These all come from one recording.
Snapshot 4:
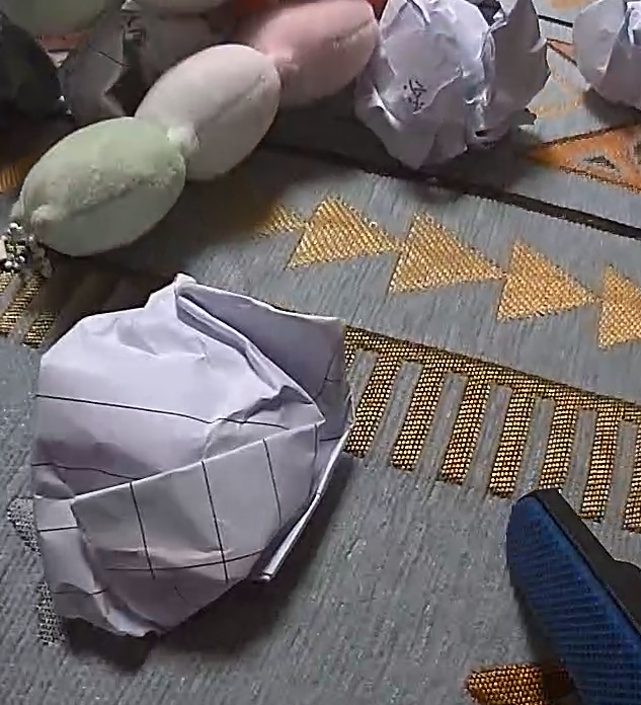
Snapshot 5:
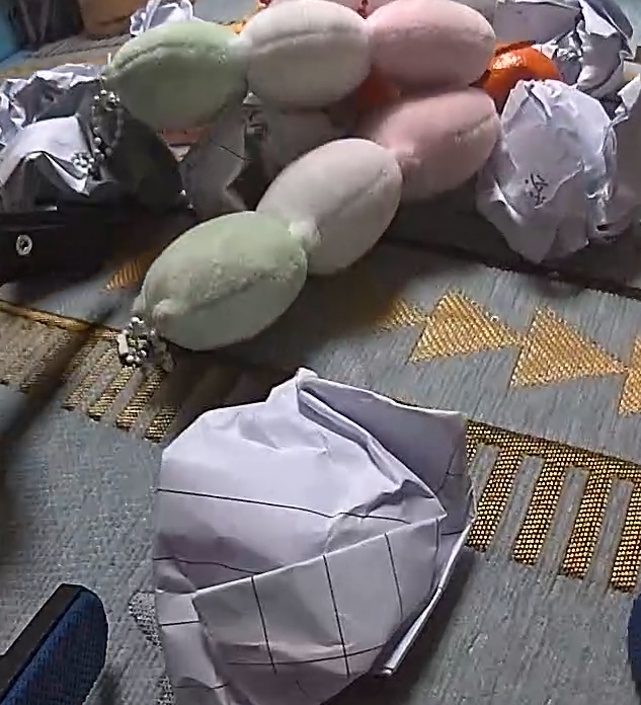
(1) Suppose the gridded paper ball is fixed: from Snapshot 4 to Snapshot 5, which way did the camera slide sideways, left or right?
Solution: left
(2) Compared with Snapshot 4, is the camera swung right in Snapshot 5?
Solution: no
